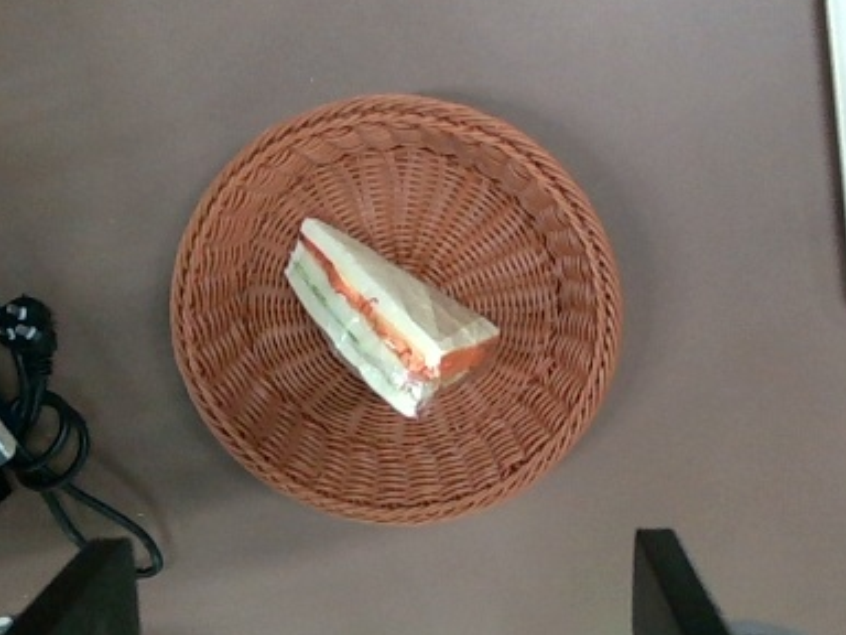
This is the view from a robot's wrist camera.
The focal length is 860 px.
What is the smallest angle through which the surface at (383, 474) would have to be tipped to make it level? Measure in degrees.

52

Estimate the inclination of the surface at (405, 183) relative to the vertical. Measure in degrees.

87

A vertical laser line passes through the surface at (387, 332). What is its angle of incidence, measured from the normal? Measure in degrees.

44

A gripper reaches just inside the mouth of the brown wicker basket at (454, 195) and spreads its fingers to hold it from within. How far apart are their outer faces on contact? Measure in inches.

10.7

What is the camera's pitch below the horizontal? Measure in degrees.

72

